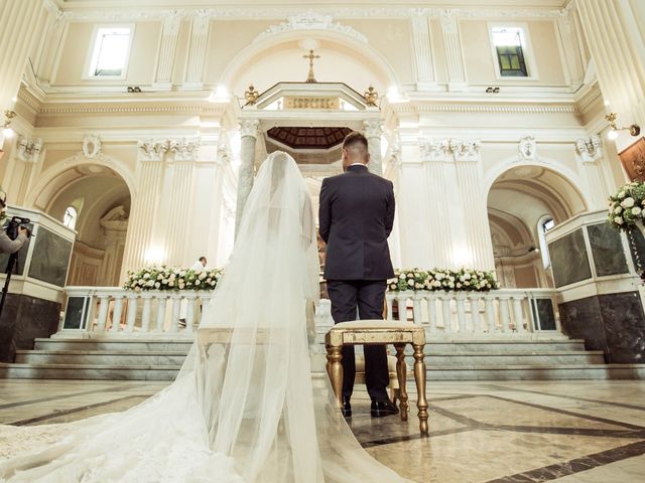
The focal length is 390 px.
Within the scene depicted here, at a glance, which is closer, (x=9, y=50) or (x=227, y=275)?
(x=227, y=275)

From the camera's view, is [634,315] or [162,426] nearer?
[162,426]

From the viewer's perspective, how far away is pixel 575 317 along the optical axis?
6.79 m

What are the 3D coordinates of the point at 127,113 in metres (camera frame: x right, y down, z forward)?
(-6.31, -4.16, 12.47)

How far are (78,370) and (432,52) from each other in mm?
13518

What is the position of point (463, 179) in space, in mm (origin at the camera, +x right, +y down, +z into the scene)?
(4279, -1886, 11734)

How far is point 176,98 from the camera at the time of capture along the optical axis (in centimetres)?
1231

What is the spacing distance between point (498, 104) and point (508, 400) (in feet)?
37.7

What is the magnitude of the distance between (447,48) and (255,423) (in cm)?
1450

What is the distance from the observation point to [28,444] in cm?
174

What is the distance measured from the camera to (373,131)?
9.00m

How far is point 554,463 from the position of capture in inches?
64.3

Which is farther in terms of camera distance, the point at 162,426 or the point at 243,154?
the point at 243,154

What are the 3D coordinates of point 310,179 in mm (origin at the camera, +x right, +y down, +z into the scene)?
(-459, -2455, 15273)

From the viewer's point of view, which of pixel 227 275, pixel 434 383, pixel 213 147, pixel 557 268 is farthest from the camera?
pixel 213 147

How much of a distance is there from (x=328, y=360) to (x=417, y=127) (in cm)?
1129

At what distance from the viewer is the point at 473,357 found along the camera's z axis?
607cm

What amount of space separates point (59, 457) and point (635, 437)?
275cm

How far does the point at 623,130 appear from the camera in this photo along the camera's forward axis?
7023 mm

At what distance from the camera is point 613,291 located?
5.99 m

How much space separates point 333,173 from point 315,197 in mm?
5401

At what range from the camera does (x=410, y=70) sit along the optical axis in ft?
43.1

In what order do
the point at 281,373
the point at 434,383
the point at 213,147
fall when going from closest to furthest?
the point at 281,373 < the point at 434,383 < the point at 213,147
